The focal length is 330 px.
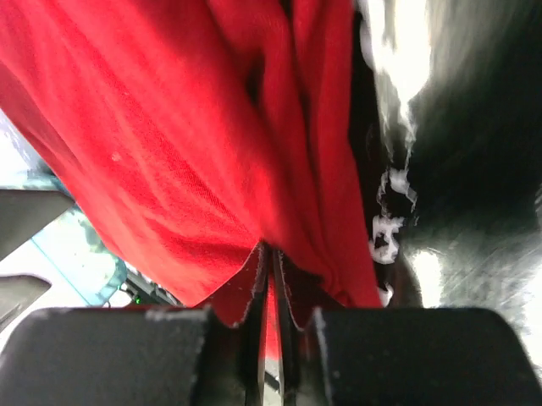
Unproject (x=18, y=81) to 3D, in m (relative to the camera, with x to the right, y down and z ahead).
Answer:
(-0.158, -0.077, 0.202)

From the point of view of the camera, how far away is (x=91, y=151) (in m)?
0.187

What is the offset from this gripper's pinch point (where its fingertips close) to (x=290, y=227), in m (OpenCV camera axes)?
(0.007, -0.012, -0.030)

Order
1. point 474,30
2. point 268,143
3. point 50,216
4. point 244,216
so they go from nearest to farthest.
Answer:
point 474,30 < point 268,143 < point 244,216 < point 50,216

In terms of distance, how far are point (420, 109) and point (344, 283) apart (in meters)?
0.072

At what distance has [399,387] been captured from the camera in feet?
0.096

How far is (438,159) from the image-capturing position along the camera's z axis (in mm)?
81

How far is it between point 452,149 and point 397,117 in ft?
0.049

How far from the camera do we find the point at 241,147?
112 mm

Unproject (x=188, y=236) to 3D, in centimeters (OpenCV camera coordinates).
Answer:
(-4.6, 1.6, 17.6)

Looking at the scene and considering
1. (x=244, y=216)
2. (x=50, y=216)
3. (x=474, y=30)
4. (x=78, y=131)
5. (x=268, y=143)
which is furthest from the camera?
(x=50, y=216)

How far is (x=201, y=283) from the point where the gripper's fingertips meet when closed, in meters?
0.074

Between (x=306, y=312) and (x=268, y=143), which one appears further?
(x=268, y=143)

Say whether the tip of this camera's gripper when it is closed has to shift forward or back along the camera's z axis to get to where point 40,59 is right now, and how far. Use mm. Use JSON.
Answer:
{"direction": "forward", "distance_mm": 24}

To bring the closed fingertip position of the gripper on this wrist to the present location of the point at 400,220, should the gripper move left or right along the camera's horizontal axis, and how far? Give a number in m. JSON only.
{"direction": "right", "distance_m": 0.040}

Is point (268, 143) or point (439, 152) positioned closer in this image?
point (439, 152)

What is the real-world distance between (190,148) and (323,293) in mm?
81

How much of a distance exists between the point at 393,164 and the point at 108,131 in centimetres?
14.7

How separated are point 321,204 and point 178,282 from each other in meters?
0.144

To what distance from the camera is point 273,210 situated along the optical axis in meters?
0.118

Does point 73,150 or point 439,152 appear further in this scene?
point 73,150

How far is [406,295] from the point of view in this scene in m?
0.119

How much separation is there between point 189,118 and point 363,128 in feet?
0.216

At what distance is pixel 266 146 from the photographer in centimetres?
11.0

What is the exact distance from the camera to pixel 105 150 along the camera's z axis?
182mm

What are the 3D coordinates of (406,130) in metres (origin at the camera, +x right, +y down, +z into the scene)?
(0.033, -0.019, 0.082)

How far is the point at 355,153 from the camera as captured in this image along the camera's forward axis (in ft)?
0.318
